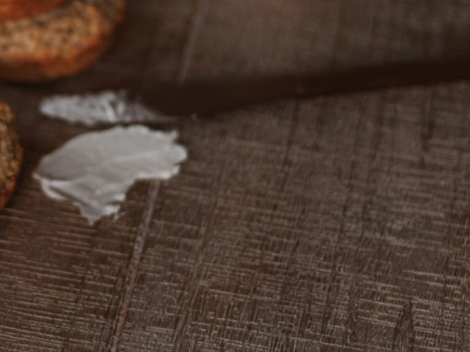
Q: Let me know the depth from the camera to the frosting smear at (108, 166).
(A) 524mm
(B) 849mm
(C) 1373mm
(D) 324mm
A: A
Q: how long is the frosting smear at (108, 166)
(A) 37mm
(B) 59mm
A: B
